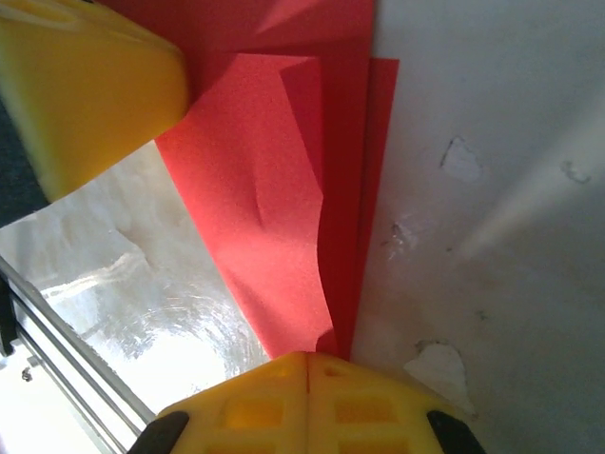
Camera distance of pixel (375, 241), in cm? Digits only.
7.8
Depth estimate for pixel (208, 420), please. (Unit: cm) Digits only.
6.2
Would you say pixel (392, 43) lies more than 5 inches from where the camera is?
nope
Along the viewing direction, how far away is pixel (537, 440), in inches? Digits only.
2.6
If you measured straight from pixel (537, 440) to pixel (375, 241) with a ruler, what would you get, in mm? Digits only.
47
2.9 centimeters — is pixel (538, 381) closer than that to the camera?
nope
